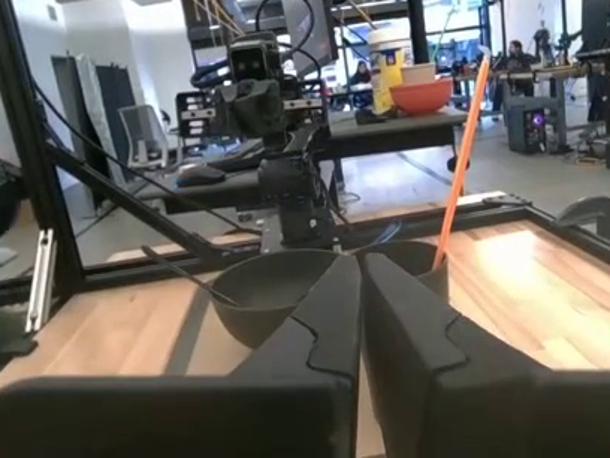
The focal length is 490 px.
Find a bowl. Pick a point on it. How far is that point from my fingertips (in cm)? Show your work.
Where the fingertips would meet: at (363, 274), depth ~ 10.9 cm
Bowl: at (420, 99), depth ~ 111.1 cm
Ahead = object depth - fingertip depth = 111.1 - 10.9 = 100.2 cm
Right of the fingertips ~ 22.9 cm
Down from the fingertips ~ -22.9 cm
Total distance = sqrt(ahead**2 + right**2 + down**2) = sqrt(100.2**2 + 22.9**2 + (-22.9)**2) = 105.3 cm
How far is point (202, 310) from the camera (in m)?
0.624
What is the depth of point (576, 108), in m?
4.749
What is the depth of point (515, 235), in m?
0.712
